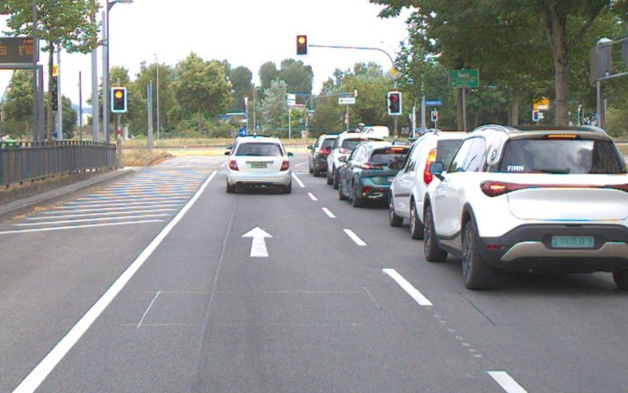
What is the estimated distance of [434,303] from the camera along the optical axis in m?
10.6

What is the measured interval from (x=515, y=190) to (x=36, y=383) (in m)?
5.74

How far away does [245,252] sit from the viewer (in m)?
15.1

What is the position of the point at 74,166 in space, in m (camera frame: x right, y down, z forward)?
(-6.93, -0.81, 33.18)

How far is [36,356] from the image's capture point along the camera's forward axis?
26.2 feet

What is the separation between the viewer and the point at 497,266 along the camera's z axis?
11640mm

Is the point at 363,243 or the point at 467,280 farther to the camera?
the point at 363,243

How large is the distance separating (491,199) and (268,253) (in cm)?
445

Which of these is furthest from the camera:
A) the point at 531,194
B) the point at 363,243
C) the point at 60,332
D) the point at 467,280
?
the point at 363,243

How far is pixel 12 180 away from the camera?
2438 centimetres

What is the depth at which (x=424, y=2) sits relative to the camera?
30570mm

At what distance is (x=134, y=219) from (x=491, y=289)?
10.8m

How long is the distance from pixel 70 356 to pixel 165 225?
465 inches

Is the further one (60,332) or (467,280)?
(467,280)

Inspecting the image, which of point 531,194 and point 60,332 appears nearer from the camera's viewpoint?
point 60,332

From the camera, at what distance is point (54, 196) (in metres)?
25.9

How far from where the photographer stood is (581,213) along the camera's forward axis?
11323mm

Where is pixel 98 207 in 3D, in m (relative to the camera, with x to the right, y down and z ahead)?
(-4.52, 0.22, 24.15)

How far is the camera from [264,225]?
19.9m

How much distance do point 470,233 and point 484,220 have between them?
25.7 inches

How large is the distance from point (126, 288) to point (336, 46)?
3957 cm

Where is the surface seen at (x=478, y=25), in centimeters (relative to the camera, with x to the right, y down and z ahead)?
(426, -423, 2991)

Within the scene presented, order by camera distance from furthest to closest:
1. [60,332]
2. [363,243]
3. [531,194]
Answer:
[363,243], [531,194], [60,332]
